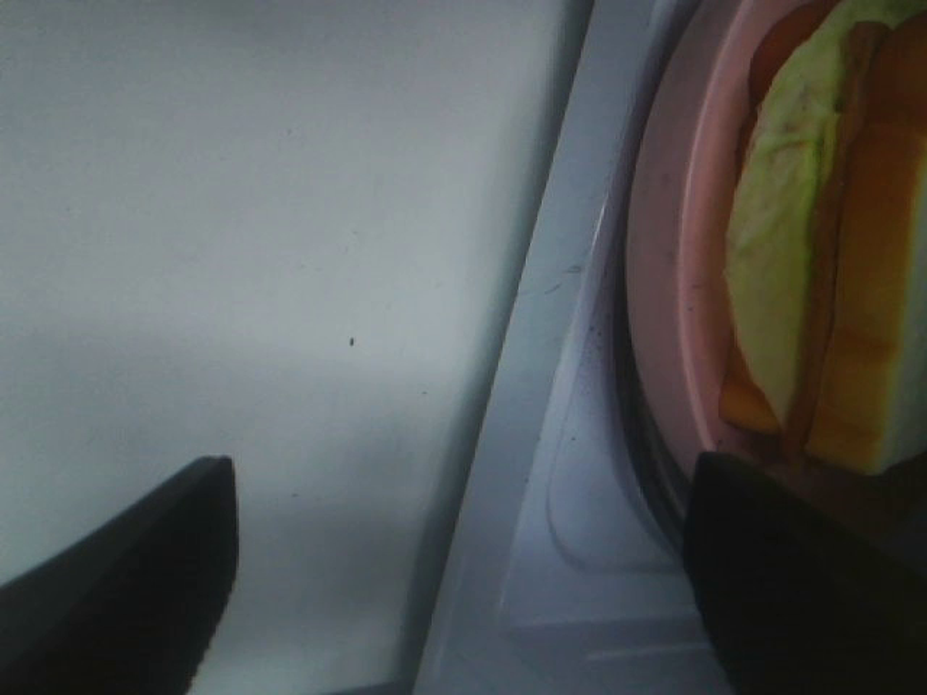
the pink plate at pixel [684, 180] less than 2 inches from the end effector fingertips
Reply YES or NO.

NO.

